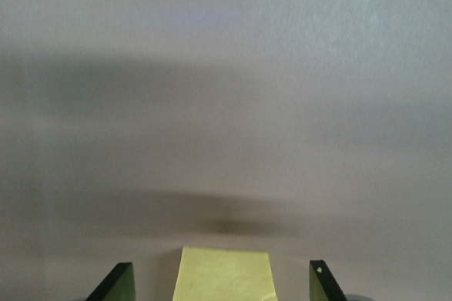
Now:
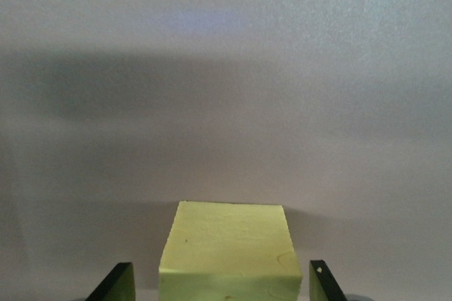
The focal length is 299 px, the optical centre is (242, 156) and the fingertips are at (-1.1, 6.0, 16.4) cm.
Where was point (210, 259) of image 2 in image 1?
out of view
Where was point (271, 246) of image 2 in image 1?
[258, 292]
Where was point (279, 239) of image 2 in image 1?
[264, 285]
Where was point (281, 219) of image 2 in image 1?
[266, 265]
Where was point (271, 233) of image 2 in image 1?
[258, 280]
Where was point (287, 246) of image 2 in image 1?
[270, 292]
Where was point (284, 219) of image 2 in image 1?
[269, 265]
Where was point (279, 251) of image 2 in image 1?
[264, 297]
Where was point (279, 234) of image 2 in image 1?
[265, 280]
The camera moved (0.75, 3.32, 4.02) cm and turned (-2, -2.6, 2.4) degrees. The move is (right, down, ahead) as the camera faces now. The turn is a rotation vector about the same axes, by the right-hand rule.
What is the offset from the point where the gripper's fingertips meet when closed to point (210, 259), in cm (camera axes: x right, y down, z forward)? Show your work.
Match in image 1: out of view, so can't triangulate
Depth by eye ≈ 13.7 cm
Right of the camera = (x - centre x) · depth / focal length = (210 - 242) · 13.7 / 299 = -1.5 cm
Down from the camera = (y - centre y) · depth / focal length = (259 - 156) · 13.7 / 299 = 4.7 cm
From the fingertips = (right, down, depth) - fingertips = (-1.5, 4.7, 13.7) - (-1.1, 6.0, 16.4) = (-0.4, -1.3, -2.7) cm
Between the fingers? maybe
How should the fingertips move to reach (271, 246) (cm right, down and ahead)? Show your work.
Match in image 1: (258, 292)
Lens distortion: small
Corrected for the turn = (258, 292) rotated by (2, 2.6, -2.4) degrees = (277, 279)
Shift in y = 279 - 246 = 33 px
Pixels from centre = 279 - 156 = 123 px
Depth = (focal length · move down - pixels from centre · move ahead) / shift = (299 · 3.32 - 123 · 4.02) / 33 = (992.68 - 494.46) / 33 = 498.22 / 33 = 15.1 cm
Right of the camera = (x - centre x) · depth / focal length = (271 - 242) · 15.1 / 299 = 1.5 cm
Down from the camera = (y - centre y) · depth / focal length = (246 - 156) · 15.1 / 299 = 4.5 cm
From the fingertips = (right, down, depth) - fingertips = (1.5, 4.5, 15.1) - (-1.1, 6.0, 16.4) = (2.6, -1.5, -1.3) cm
Between the fingers? maybe
